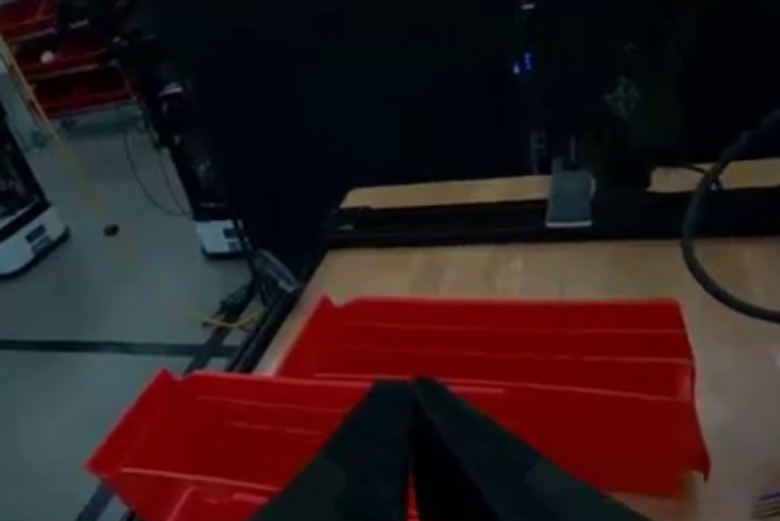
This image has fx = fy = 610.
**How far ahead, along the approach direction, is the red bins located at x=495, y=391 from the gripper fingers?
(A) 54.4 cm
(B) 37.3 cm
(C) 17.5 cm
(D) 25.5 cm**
(D)

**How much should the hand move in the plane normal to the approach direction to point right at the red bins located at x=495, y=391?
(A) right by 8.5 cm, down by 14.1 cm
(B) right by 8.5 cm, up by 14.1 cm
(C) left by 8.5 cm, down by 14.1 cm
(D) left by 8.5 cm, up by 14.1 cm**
(A)

